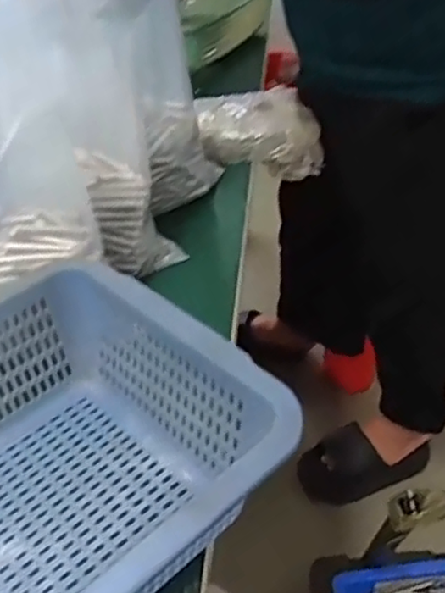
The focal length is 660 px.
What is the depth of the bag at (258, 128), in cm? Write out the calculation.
Edges: (199, 132), (320, 132)
Physical span ≈ 14.4 cm
Apparent span = 320 − 199 = 121 px
Distance = focal length × physical span / apparent span = 660 × 14.4 / 121 = 78.5 cm
